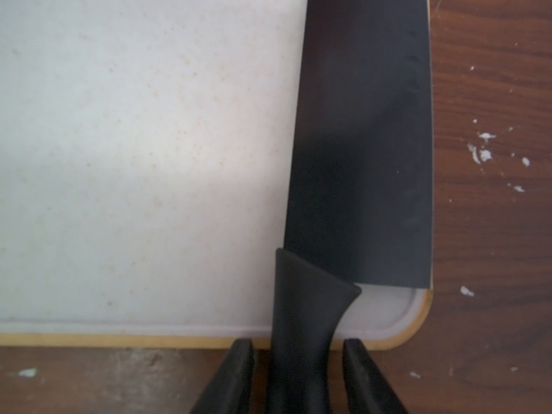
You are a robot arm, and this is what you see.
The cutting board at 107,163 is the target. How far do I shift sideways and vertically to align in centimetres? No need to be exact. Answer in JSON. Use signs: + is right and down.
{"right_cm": -8, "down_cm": -6}
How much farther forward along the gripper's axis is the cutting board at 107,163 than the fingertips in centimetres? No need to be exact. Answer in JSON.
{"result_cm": 4}
